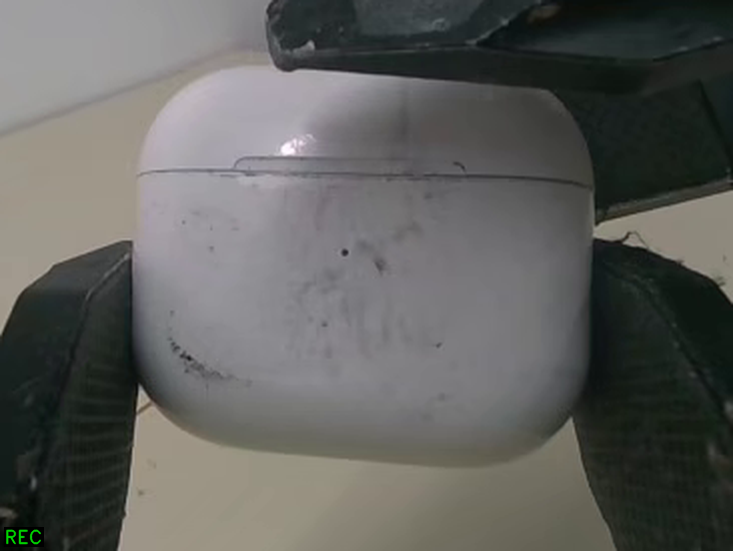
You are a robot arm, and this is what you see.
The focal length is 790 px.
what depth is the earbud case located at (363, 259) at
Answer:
Maybe 80 mm.
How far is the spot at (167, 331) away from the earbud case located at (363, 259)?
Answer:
I'd say 22 mm.
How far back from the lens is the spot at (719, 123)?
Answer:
Roughly 110 mm.
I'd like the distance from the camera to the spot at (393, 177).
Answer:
The spot at (393, 177) sits about 81 mm away.
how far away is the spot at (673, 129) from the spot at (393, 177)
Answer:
About 51 mm apart.
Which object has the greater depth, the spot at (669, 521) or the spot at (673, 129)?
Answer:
The spot at (673, 129) is the farther one.
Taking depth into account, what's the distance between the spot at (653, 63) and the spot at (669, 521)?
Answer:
That's roughly 40 mm.
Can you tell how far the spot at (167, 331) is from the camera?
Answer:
83 mm.
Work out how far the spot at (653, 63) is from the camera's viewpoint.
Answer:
61 mm or so.
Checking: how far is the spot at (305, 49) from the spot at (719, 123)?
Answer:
Close to 68 mm.
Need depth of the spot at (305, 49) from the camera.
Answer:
About 69 mm from the camera.
